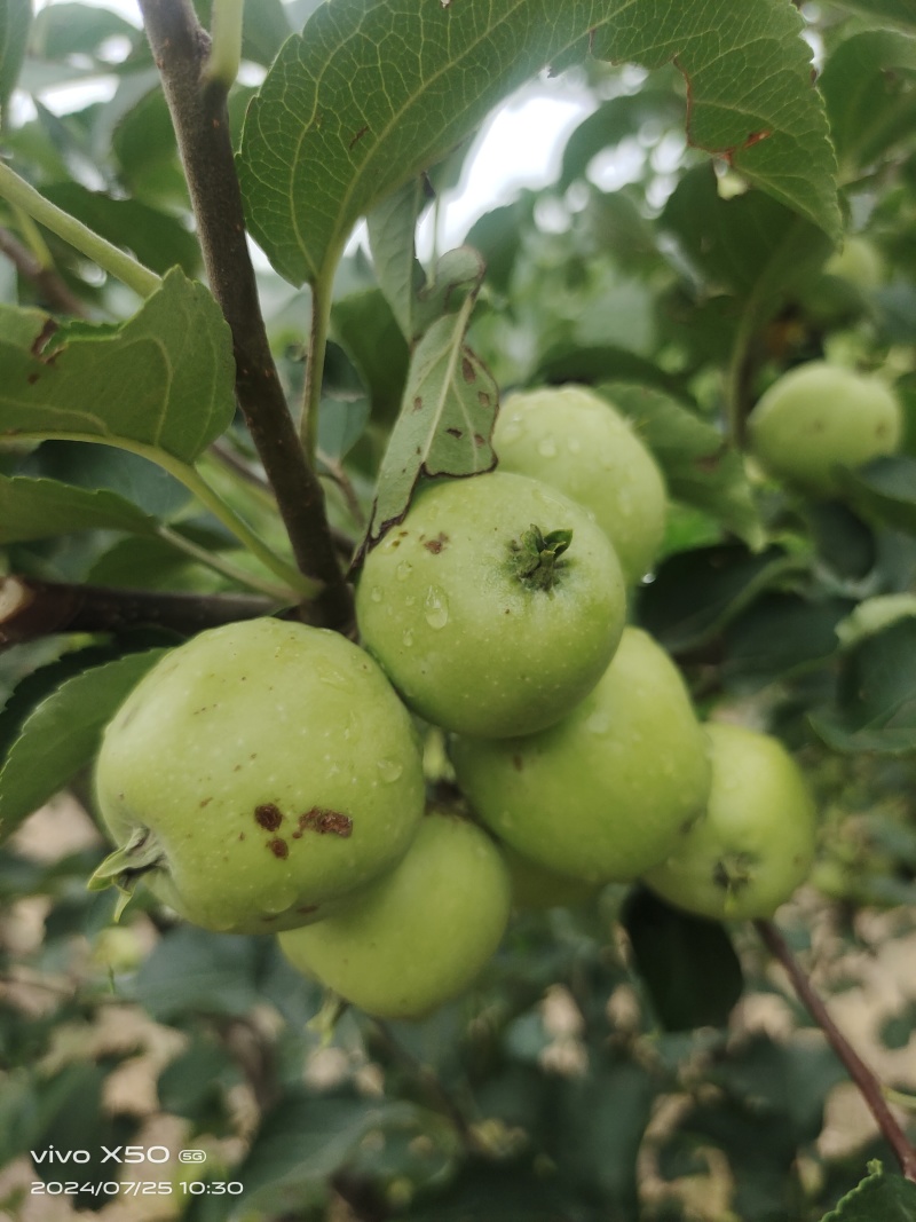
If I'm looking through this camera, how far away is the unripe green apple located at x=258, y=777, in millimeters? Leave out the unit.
201
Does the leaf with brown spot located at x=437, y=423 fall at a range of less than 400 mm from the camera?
Yep.
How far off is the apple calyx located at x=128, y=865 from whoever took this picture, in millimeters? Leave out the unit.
209
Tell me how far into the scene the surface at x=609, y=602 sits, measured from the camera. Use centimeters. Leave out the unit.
21.9
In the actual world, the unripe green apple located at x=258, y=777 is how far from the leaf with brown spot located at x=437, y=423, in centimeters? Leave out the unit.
7.4
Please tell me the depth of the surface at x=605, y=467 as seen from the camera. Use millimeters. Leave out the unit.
266
